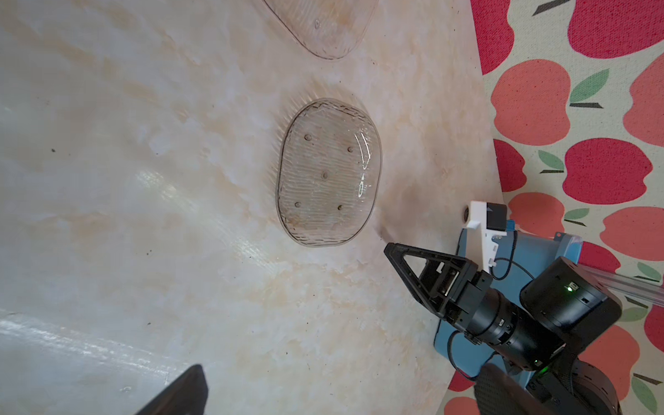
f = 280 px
1. How far is the spot at pixel <652, 292> from me, looking through this camera (centimeters)?
66.7 centimetres
2. What's the depth to the spot at pixel <95, 86> (centimeters)?
18.4 centimetres
3. Compute the depth of the spot at pixel <140, 66> in camera coordinates. Give it in centimeters.
19.7 centimetres
